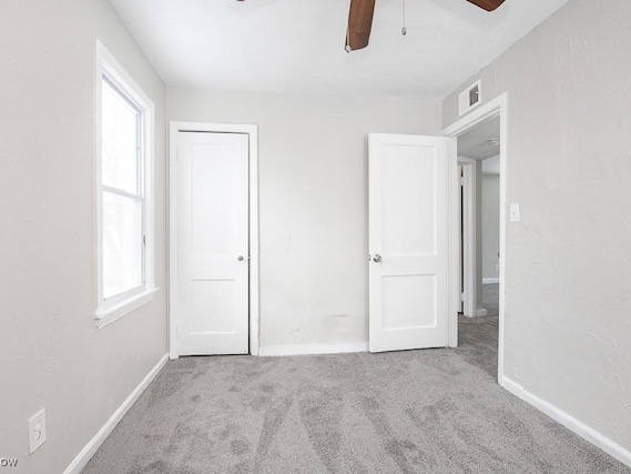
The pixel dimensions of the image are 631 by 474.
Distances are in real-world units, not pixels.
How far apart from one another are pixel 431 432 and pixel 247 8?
2.59 metres

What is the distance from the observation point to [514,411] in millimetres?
1929

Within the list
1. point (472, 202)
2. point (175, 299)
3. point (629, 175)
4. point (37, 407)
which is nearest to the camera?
point (37, 407)

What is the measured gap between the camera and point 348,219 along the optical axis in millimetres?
2953

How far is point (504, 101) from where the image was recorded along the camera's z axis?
221 centimetres

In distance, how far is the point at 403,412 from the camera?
1.91 m

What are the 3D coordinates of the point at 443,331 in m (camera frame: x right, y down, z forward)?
(1.20, 0.89, 2.96)

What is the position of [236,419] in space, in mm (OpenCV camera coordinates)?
(-467, 1075, 1832)

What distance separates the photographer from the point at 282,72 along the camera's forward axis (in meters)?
2.50

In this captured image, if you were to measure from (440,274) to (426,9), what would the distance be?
209cm

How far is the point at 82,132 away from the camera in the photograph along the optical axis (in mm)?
1469

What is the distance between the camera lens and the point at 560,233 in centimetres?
182

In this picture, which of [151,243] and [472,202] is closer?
[151,243]

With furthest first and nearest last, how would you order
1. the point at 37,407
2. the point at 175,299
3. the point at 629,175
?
the point at 175,299, the point at 629,175, the point at 37,407

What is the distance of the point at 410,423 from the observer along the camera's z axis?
1796mm

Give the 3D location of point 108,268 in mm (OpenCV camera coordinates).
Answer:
(-1263, 190, 1872)

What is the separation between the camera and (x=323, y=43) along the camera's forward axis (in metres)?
2.13

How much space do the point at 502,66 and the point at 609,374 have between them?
2011mm

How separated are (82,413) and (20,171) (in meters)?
1.13

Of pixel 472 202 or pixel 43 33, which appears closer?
pixel 43 33

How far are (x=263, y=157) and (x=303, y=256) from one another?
98 cm

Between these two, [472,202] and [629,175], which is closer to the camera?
[629,175]

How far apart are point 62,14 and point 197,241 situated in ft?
5.72
